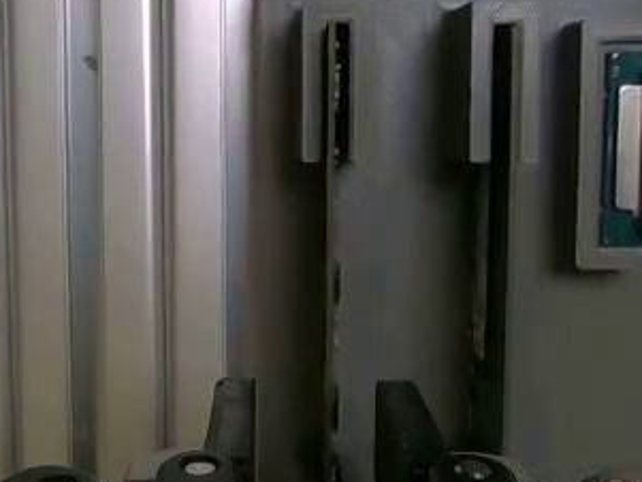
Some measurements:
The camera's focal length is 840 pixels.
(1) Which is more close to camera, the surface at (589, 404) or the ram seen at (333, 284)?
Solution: Going with the ram seen at (333, 284).
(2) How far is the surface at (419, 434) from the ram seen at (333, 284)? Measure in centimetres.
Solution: Best guess: 5.4 centimetres.
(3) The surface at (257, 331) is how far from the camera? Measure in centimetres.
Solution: Its depth is about 21.6 centimetres.
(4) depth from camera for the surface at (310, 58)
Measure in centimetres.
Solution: It's about 17.8 centimetres away.
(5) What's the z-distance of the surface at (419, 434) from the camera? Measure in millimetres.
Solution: 134 millimetres.
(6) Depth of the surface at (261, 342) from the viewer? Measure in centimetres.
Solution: 21.6 centimetres.
